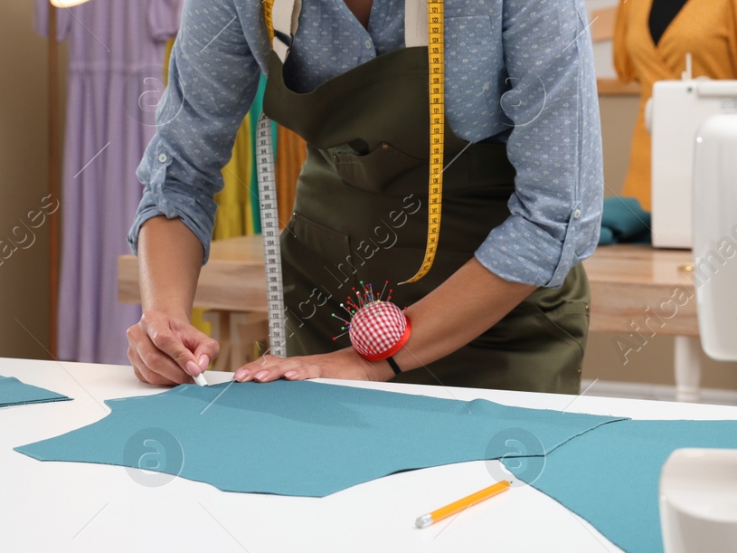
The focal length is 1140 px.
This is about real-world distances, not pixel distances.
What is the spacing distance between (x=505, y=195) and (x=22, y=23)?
2.93 m

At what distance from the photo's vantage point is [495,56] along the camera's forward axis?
1.46 meters

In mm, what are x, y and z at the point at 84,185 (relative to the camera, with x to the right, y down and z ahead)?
(-923, -294, 3677)

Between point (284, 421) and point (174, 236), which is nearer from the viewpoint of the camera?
point (284, 421)

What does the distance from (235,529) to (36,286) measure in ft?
11.6

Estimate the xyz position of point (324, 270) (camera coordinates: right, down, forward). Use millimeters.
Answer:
(-67, -10, 1708)

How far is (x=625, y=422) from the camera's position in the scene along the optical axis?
1.15 m

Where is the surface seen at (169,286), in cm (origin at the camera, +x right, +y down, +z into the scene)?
(-28, 1, 159)

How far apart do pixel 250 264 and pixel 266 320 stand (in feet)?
0.91

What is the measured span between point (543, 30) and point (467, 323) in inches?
15.0

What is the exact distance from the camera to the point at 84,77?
3.71 m

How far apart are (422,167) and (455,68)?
0.53 ft

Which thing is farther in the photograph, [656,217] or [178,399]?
[656,217]

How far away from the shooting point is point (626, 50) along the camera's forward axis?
12.7 ft

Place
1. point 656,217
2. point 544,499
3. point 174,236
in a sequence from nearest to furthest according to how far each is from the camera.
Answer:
1. point 544,499
2. point 174,236
3. point 656,217

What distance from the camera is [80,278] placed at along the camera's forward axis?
146 inches

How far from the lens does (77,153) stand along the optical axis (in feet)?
12.2

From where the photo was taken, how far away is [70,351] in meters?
3.75

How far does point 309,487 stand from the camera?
0.93 meters

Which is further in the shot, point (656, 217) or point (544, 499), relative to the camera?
point (656, 217)

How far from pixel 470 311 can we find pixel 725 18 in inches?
99.4

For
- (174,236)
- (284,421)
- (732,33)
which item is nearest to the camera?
(284,421)

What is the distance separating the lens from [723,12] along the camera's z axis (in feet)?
11.9
